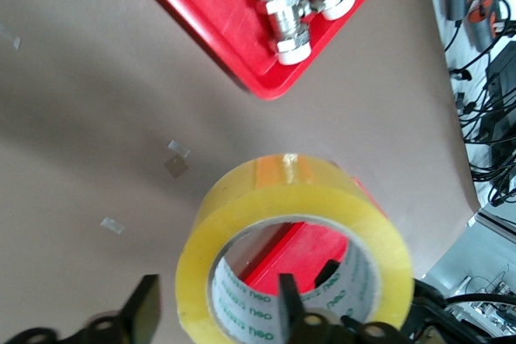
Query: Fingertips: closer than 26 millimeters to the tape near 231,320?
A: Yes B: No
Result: B
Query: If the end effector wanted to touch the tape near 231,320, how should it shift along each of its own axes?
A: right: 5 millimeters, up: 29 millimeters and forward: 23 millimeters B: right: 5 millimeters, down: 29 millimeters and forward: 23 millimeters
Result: B
